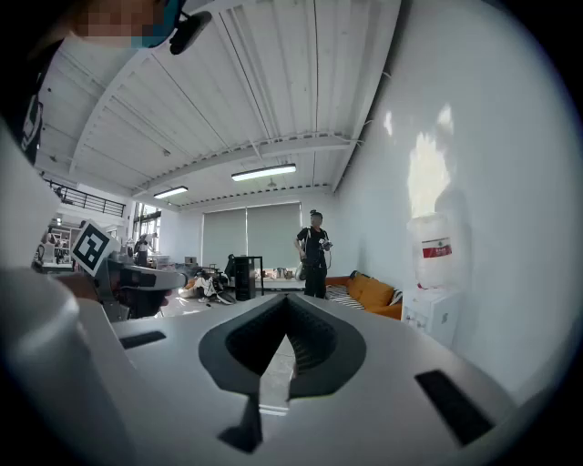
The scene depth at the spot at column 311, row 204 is 12.8 ft.
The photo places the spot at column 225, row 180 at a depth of 10.0 ft.
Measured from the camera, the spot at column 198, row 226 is 14.0 ft away.
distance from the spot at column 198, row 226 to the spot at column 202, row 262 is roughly 4.2 ft
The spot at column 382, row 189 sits 4.9 ft from the camera.
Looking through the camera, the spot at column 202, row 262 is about 13.5 ft away.
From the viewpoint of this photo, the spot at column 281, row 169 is 7.3 ft away.
